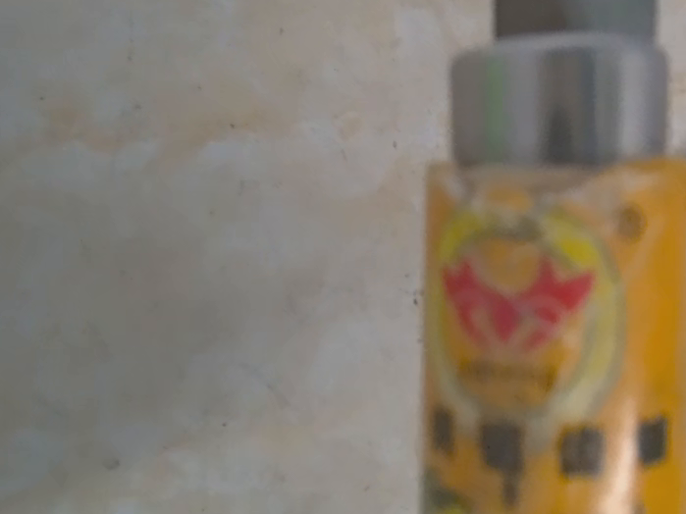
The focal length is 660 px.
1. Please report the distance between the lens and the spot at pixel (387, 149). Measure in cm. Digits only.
17.2
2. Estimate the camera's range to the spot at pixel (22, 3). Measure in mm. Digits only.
170
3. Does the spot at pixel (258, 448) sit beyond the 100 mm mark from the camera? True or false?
True
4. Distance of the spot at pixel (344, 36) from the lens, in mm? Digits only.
174
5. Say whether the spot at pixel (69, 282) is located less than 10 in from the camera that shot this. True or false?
True
